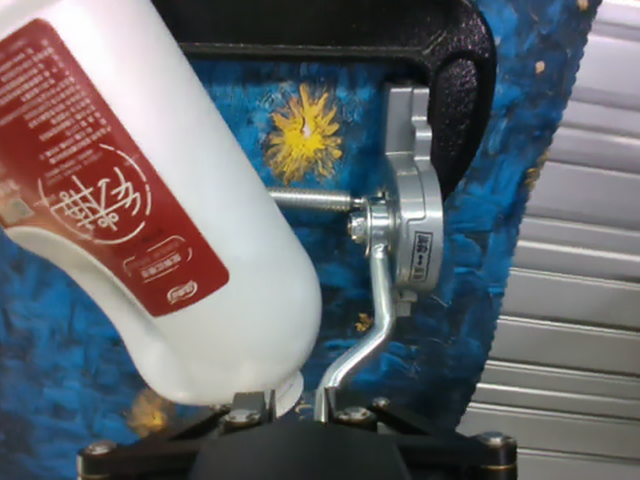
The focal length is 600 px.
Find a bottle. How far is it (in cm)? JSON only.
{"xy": [48, 87], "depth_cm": 23.3}
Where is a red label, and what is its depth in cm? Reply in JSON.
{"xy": [22, 124], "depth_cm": 23.9}
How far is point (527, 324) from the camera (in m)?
0.429
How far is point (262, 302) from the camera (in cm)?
28.8
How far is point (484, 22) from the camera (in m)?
0.328
